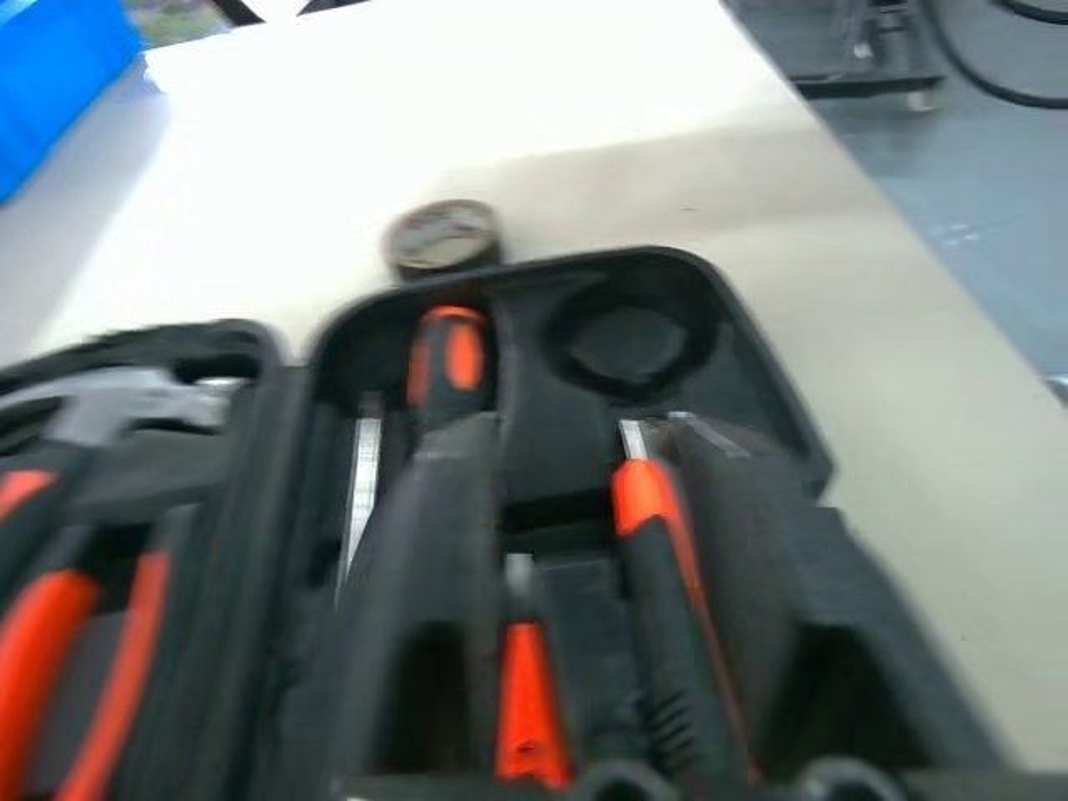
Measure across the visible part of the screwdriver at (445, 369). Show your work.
Real size ≈ 2.7 cm
Endpoints: (409, 369), (489, 369)
Size in pixels = 489 - 409 = 80 px
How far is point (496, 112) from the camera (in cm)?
38.8
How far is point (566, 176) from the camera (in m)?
0.325
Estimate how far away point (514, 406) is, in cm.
19.0
